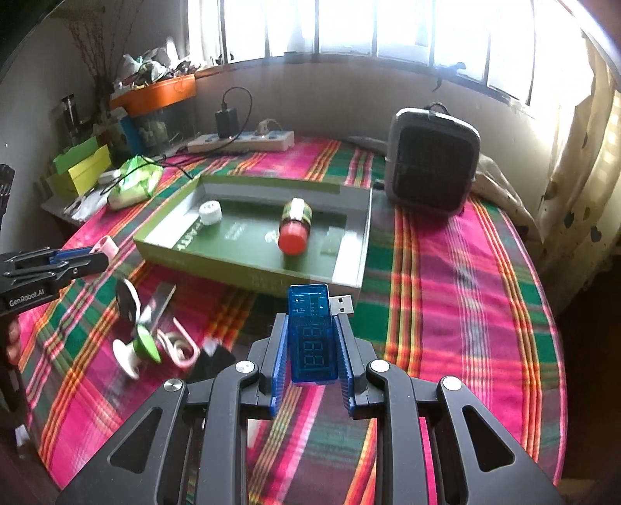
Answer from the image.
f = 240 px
A string stretched from the point at (411, 118) to the point at (307, 396) would measure 295 millimeters.
The distance between the lens and the point at (411, 118) is 223 millimeters.
Seen from the camera, the point at (417, 249) lies at a depth of 243 millimeters.
